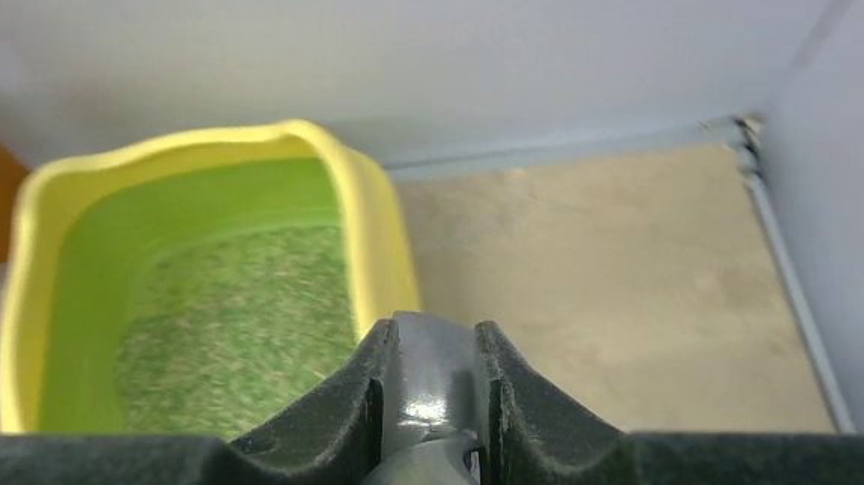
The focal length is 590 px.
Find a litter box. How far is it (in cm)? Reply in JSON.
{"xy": [196, 261], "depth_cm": 53.9}
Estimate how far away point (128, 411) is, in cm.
48.5
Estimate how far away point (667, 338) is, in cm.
49.2
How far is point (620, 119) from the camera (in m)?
0.561
